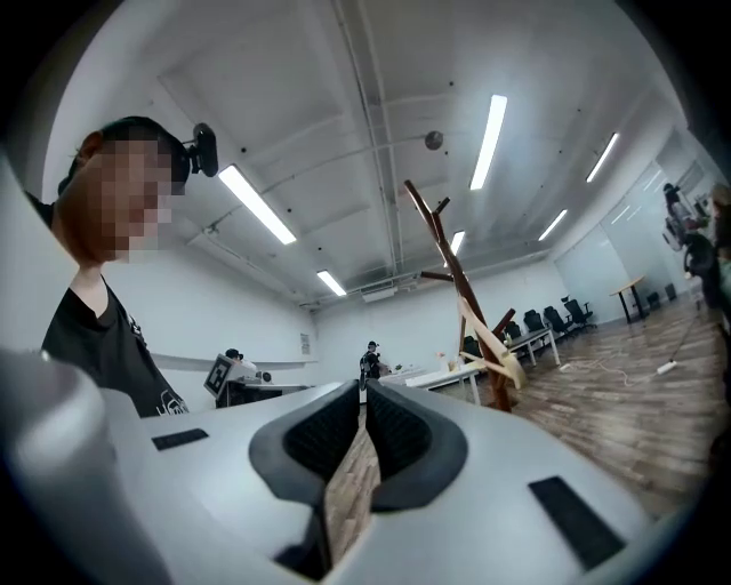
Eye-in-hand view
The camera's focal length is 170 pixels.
1. At which pixel can you see a rack, and how far away, in metres?
x=455, y=274, 0.41 metres
